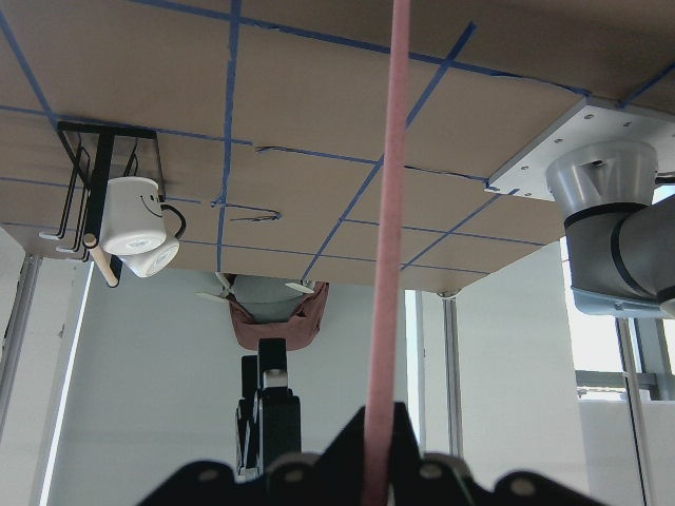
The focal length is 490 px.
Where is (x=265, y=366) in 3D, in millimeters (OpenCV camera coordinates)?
(-55, 84, 364)

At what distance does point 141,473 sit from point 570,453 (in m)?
2.182

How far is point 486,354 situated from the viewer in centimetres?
268.8

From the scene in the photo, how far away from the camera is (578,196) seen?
27.74 inches

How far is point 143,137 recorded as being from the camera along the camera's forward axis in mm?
693

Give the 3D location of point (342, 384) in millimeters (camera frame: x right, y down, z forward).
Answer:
(13, 656, 2451)

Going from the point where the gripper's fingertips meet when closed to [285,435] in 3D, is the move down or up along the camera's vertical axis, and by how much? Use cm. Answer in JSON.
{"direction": "down", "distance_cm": 6.9}

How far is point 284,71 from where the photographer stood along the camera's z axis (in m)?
0.571

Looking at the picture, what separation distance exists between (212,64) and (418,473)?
55.0 cm

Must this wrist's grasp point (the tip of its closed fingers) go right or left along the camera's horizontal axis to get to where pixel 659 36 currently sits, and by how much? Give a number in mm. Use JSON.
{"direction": "right", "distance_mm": 322}

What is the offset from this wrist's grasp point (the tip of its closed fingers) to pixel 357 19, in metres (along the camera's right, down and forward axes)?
(0.006, -0.294, 0.335)

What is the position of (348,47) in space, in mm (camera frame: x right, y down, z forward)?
(10, -224, 534)

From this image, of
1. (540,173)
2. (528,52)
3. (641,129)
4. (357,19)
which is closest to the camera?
(357,19)

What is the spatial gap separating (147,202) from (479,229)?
25.82 inches

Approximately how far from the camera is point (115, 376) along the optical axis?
227.1 cm

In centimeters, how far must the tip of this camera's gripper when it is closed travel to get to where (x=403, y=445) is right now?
3.4

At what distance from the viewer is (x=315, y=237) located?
1090 millimetres

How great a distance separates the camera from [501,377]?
8.759 feet

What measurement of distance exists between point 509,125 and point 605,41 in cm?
16.7

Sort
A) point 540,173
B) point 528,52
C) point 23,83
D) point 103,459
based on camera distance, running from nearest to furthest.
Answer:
point 528,52, point 23,83, point 540,173, point 103,459

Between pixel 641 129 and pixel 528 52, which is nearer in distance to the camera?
pixel 528 52

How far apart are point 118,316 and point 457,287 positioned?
65.74 inches

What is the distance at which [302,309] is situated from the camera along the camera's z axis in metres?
2.419

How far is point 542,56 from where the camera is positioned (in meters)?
0.539

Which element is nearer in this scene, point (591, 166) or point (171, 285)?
point (591, 166)

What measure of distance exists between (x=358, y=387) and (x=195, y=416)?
2.592 ft

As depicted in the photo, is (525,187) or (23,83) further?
(525,187)
